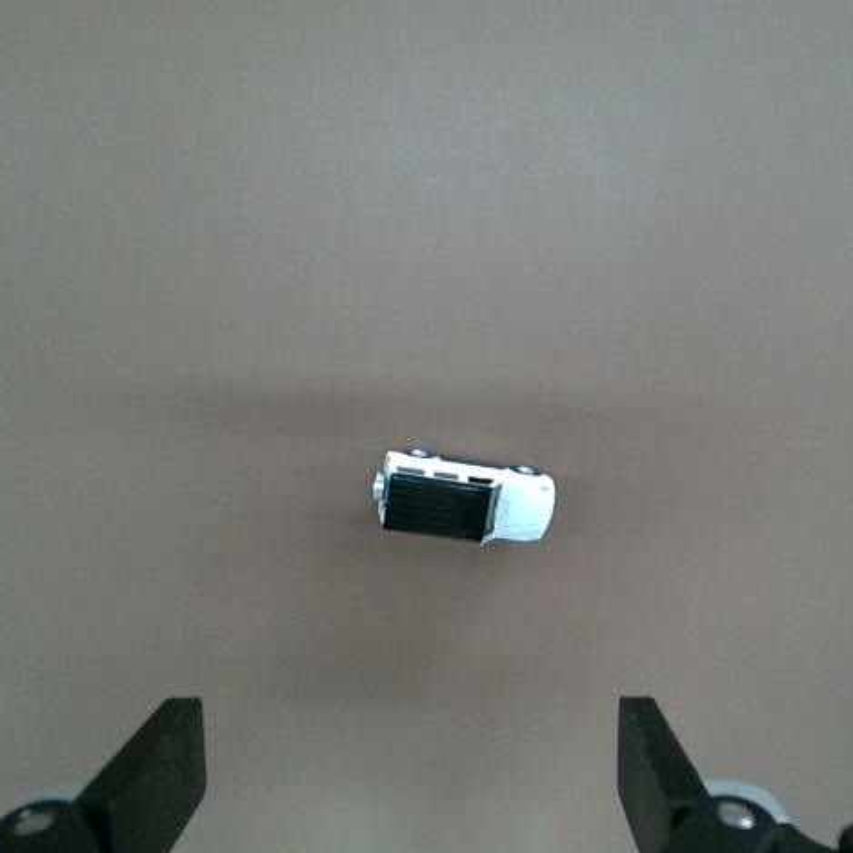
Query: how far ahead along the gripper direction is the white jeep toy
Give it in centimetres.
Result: 31.7
